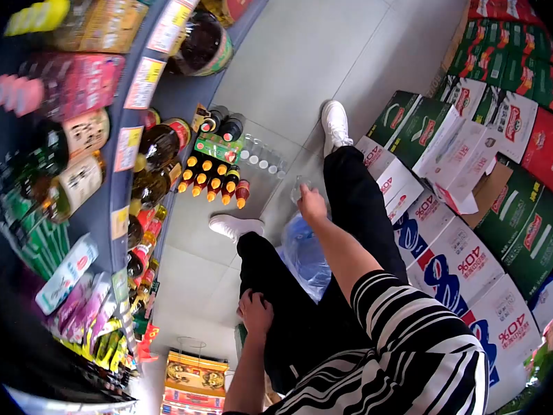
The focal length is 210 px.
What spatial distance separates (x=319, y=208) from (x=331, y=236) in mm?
141

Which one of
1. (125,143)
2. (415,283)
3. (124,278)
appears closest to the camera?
(125,143)

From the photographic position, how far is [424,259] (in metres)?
0.586

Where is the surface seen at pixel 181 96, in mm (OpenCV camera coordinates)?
(-331, -388, 617)

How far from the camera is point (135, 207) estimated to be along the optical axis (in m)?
0.450

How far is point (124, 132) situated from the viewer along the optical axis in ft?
0.732

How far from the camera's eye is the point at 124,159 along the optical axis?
0.252 meters

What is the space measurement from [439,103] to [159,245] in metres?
1.514

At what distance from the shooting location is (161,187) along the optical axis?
0.533 meters

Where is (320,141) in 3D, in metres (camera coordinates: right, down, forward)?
(0.184, -0.275, 0.846)

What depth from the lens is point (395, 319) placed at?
185mm

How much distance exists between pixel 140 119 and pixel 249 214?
2.539 feet

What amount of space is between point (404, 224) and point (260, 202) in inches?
24.96

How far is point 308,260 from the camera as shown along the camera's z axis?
0.774 meters

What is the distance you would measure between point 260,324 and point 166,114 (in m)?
0.724

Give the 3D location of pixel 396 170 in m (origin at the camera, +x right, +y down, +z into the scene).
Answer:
(0.392, -0.119, 0.608)

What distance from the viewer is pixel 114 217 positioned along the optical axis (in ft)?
0.983

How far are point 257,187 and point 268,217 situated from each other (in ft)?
0.576

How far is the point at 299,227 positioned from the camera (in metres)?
0.906

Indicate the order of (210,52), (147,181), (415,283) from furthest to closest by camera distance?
(415,283), (147,181), (210,52)

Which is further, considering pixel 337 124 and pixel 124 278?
pixel 337 124

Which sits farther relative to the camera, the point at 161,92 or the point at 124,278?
the point at 161,92
